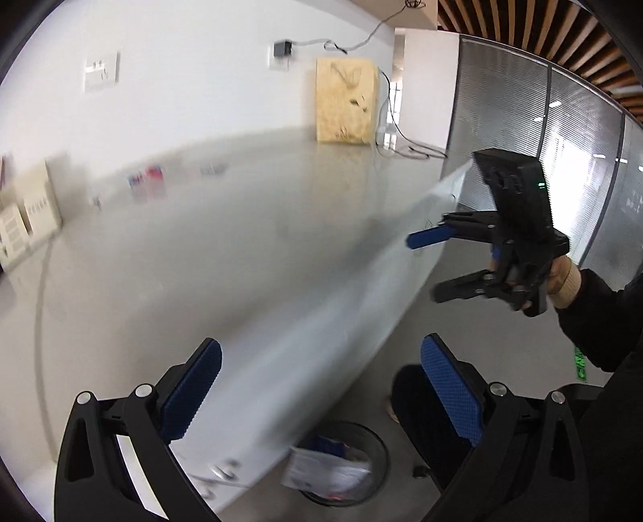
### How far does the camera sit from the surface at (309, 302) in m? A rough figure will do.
0.24 m

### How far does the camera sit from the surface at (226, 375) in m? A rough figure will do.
0.18 m

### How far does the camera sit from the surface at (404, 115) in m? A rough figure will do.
2.44 m

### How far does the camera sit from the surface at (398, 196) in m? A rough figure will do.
0.42 m

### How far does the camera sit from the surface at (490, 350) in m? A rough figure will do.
1.04 m

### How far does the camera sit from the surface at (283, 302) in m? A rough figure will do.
0.20 m

